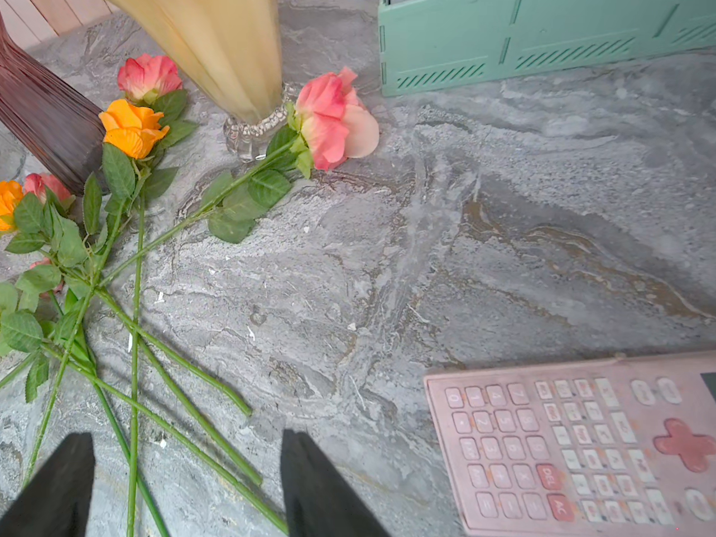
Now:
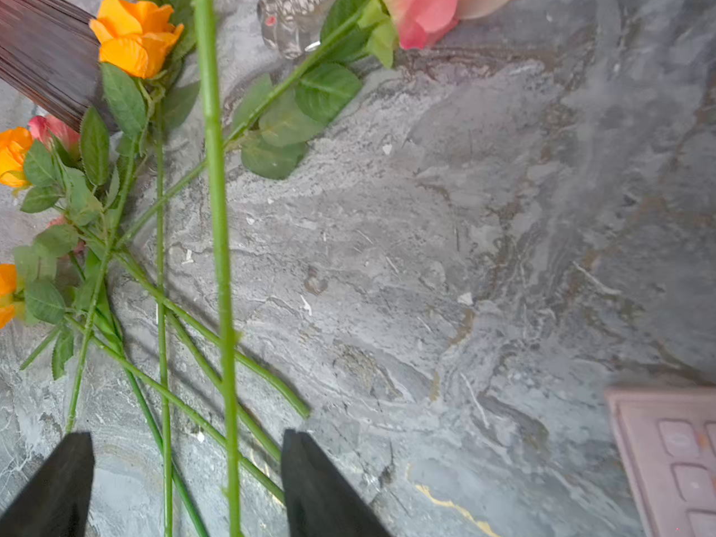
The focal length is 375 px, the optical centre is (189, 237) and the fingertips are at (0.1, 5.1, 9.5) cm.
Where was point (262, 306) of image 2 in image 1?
[218, 334]
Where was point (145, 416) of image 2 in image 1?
[114, 431]
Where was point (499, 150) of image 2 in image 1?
[369, 236]
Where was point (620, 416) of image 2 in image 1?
[429, 390]
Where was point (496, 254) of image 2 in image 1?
[368, 299]
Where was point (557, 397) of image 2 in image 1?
[401, 386]
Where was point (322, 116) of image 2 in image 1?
[266, 203]
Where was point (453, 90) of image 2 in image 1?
[344, 198]
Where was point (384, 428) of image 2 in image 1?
[302, 418]
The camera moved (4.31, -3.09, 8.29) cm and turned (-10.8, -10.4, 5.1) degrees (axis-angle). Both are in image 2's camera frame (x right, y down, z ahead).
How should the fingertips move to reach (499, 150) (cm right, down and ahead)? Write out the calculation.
Match in image 1: (369, 236)
Lens distortion: small
Without the rotation = (369, 236) rotated by (10.8, 10.4, -5.1) degrees = (463, 138)
Parallax in x = 463 − 499 = -36 px
Pixels from centre = 463 − 189 = 274 px
Depth = (focal length × move right − pixels from centre × move ahead) / parallax = (375 × 4.31 − 274 × 8.29) / (-36) = (1616.25 − 2271.46) / (-36) = -655.21 / (-36) = 18.2 cm
Right of the camera ≈ 15.1 cm
Down from the camera ≈ -3.9 cm
Offset = (right, down, depth) − fingertips = (15.1, -3.9, 18.2) − (0.1, 5.1, 9.5) = (15.0, -9.0, 8.7) cm
Between the fingers? no
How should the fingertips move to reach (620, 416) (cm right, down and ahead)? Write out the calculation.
Match in image 1: (429, 390)
Lens distortion: small
Without the rotation = (429, 390) rotated by (10.8, 10.4, -5.1) degrees = (532, 302)
Parallax in y = 302 − 416 = -114 px
Pixels from centre = 302 − 237 = 65 px
Depth = (focal length × move down − pixels from centre × move ahead) / parallax = (375 × (-3.09) − 65 × 8.29) / (-114) = (-1158.75 − 538.85) / (-114) = -1697.6 / (-114) = 14.9 cm
Right of the camera ≈ 17.2 cm
Down from the camera ≈ 6.7 cm
Offset = (right, down, depth) − fingertips = (17.2, 6.7, 14.9) − (0.1, 5.1, 9.5) = (17.1, 1.6, 5.4) cm
Between the fingers? no
